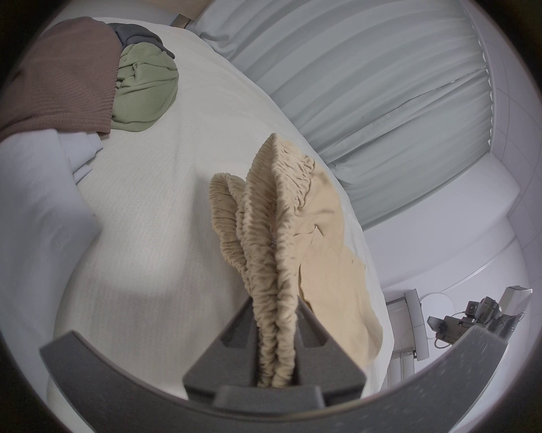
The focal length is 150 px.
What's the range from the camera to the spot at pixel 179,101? approx. 14.7 cm
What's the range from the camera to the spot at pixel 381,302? approx. 56.9 cm
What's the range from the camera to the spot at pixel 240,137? approx. 21.9 cm
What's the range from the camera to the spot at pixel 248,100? approx. 37.1 cm
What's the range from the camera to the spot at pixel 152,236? approx. 7.7 cm
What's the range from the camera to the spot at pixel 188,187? approx. 11.4 cm
